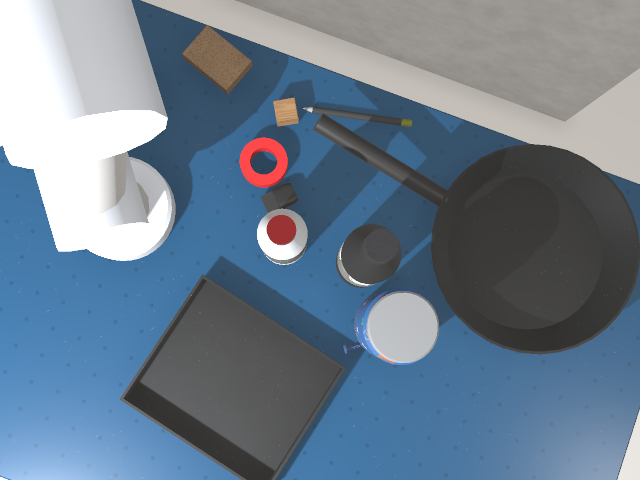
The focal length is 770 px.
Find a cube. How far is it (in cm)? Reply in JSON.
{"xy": [286, 111], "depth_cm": 89.9}
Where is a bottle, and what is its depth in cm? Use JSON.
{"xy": [368, 256], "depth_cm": 68.5}
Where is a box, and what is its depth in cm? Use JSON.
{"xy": [217, 59], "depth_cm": 90.8}
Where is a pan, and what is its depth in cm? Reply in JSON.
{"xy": [523, 242], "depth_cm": 91.4}
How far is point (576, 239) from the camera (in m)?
0.916
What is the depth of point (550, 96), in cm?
167.0
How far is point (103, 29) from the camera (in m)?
0.406
